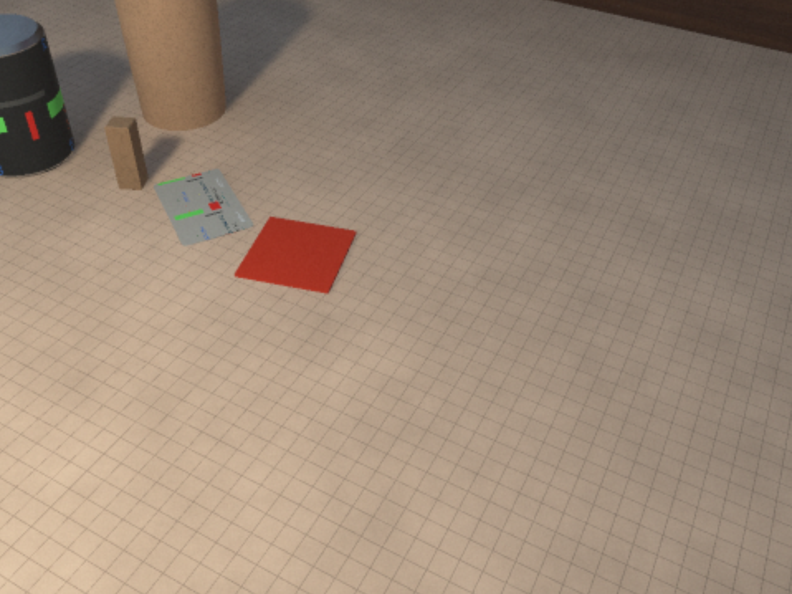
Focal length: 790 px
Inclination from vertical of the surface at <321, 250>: 90°
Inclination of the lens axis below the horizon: 43°
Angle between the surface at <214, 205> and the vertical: 90°
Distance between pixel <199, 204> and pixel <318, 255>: 11.5cm
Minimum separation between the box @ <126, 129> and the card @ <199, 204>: 0.7cm
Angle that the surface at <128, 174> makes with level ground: 90°
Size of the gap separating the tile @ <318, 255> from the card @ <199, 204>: 0.9cm
